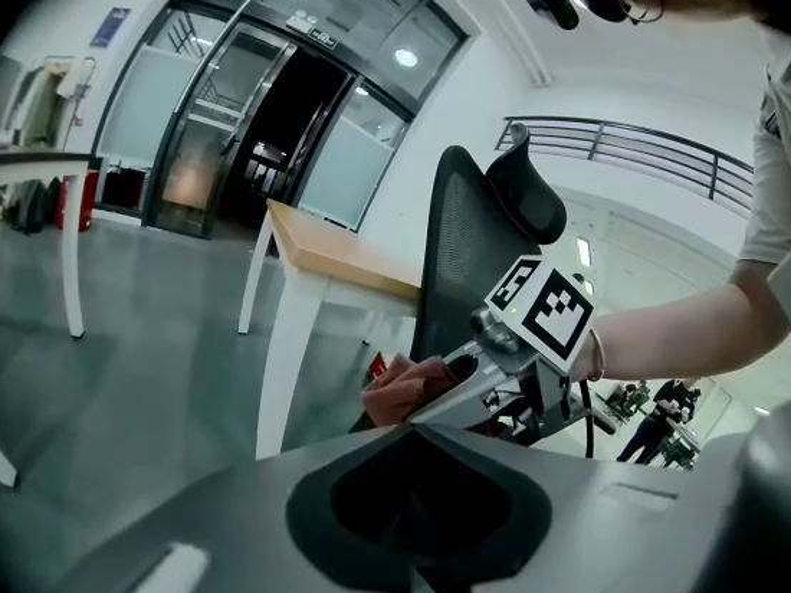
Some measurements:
- I'd like to know the width of the rust-red cloth near column 410, row 383. Report lengths in cm. A rough figure will do. Digits only.
= 5
- Estimate how far from the lens the rust-red cloth near column 410, row 383 is. Report lengths in cm. A rough figure will do. Digits only.
= 18
- What would the rust-red cloth near column 410, row 383 measure tip to tip, in cm? A rough figure will do. Digits only.
= 8
